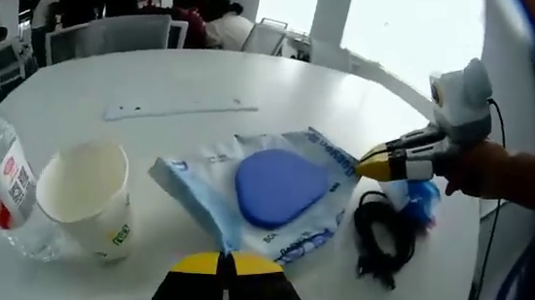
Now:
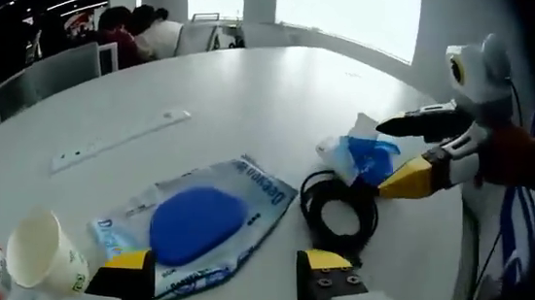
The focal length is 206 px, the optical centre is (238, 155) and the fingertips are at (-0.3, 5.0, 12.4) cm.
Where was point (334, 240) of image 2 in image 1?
[378, 256]
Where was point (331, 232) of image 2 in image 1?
[378, 248]
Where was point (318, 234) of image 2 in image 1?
[367, 247]
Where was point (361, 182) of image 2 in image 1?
[408, 211]
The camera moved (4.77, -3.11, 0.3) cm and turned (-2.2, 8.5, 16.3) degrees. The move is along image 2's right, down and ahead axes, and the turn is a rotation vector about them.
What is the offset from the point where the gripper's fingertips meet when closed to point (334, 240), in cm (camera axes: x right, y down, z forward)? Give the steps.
Match in image 1: (378, 256)
Lens distortion: noticeable, but triangulation still works here
With the camera's turn undone = (378, 256) rotated by (2.2, -8.5, -16.3) degrees = (355, 203)
Parallax in y = 203 - 240 = -37 px
Pixels from centre = 203 - 155 = 48 px
Depth = (focal length * move down - pixels from centre * move ahead) / parallax = (206 * (-3.11) - 48 * 0.3) / (-37) = (-640.66 - 14.4) / (-37) = -655.06 / (-37) = 17.7 cm
Right of the camera ≈ 9.5 cm
Down from the camera ≈ 8.5 cm
From the fingertips = (right, down, depth) - fingertips = (9.5, 8.5, 17.7) - (-0.3, 5.0, 12.4) = (9.8, 3.5, 5.3) cm
Would the fingertips close on that exact spot? no
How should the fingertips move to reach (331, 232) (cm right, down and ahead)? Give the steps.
Match in image 1: (378, 248)
Lens distortion: noticeable, but triangulation still works here
With the camera's turn undone = (378, 248) rotated by (2.2, -8.5, -16.3) degrees = (353, 197)
Parallax in y = 197 - 232 = -35 px
Pixels from centre = 197 - 155 = 42 px
Depth = (focal length * move down - pixels from centre * move ahead) / parallax = (206 * (-3.11) - 42 * 0.3) / (-35) = (-640.66 - 12.6) / (-35) = -653.26 / (-35) = 18.7 cm
Right of the camera ≈ 9.6 cm
Down from the camera ≈ 8.0 cm
From the fingertips = (right, down, depth) - fingertips = (9.6, 8.0, 18.7) - (-0.3, 5.0, 12.4) = (9.9, 3.0, 6.3) cm
Would the fingertips close on that exact spot? no
